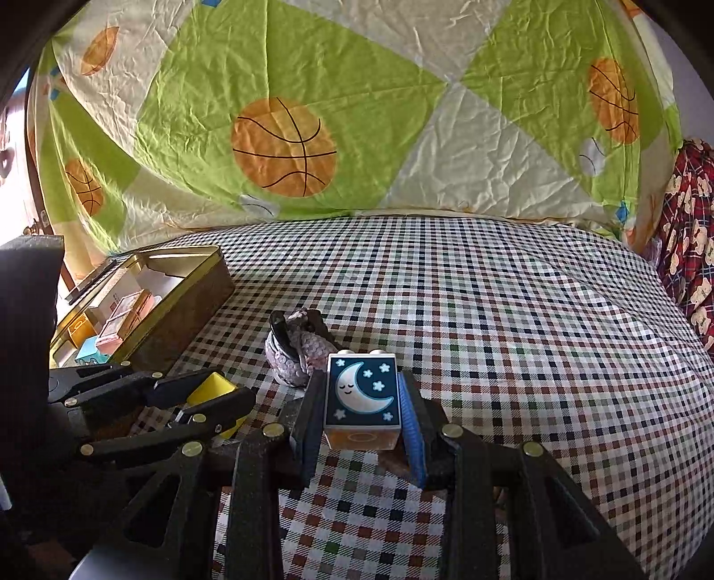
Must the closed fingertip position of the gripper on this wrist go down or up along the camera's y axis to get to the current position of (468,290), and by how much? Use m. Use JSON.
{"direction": "up", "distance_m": 0.053}

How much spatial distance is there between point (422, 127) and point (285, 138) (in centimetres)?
18.7

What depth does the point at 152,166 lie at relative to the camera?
34.1 cm

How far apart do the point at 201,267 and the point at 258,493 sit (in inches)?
9.25

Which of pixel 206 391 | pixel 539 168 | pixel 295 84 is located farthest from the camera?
pixel 539 168

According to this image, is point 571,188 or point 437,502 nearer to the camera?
point 437,502

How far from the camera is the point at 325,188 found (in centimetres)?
36.6

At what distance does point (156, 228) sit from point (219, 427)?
0.51 meters

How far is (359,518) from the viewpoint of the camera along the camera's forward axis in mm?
109

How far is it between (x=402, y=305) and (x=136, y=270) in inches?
14.83

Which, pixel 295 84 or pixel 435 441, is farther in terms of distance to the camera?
pixel 295 84

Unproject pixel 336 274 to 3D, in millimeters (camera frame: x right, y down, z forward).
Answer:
(-26, -35, 291)

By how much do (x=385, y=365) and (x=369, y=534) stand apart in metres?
0.09

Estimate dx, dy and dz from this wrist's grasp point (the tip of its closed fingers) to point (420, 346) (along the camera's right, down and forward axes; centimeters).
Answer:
(4.4, -0.7, 7.3)

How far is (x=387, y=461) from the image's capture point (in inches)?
4.86

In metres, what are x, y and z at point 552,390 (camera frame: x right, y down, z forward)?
(0.136, 0.059, 0.153)

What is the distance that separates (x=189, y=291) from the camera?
0.711 feet

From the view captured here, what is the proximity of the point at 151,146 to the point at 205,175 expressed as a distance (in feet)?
0.46

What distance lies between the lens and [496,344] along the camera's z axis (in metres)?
0.20

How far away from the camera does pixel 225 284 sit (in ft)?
0.88

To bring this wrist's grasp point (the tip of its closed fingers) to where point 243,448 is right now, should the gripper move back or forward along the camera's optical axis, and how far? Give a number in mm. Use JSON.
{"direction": "back", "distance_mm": 62}

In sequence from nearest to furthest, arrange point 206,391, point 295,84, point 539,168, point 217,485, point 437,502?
point 217,485, point 437,502, point 206,391, point 295,84, point 539,168

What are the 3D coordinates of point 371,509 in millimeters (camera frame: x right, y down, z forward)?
(6, 103, 113)

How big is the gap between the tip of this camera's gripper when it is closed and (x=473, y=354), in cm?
10.3

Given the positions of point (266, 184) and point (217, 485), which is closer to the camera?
point (217, 485)

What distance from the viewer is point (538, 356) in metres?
0.18

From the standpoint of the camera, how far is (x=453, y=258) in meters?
0.30
